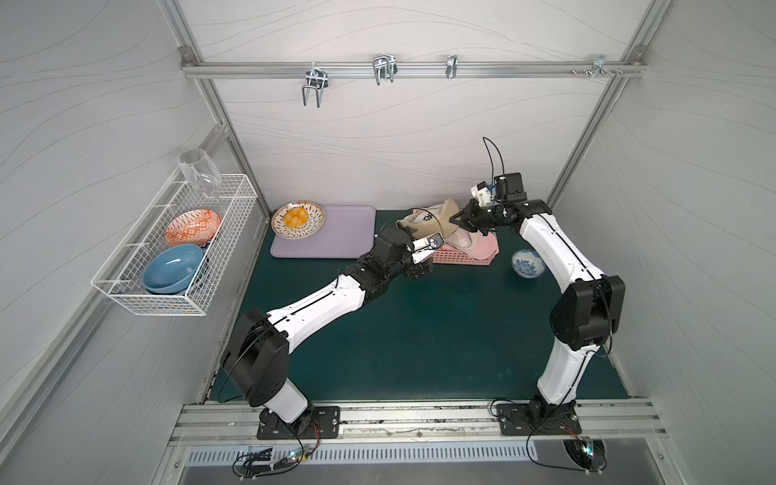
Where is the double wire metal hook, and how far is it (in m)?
(316, 78), 0.794 m
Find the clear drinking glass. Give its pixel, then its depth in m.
(206, 176), 0.699 m
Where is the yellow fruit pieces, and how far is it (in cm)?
(297, 217), 115.9 cm
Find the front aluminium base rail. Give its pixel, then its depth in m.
(441, 423), 0.762 m
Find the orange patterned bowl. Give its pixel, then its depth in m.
(198, 226), 0.729 m
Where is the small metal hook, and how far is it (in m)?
(451, 72), 0.793 m
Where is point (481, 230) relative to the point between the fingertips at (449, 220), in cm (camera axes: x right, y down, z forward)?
7.6, 3.4, -6.7
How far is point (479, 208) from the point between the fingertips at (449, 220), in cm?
11.4
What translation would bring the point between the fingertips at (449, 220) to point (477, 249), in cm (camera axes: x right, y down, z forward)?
11.9, 9.1, 13.0
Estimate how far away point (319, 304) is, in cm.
51.9
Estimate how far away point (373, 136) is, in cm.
98.2
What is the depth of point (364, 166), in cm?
110.1
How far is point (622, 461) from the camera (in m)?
0.704
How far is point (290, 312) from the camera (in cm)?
47.8
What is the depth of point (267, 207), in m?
1.229
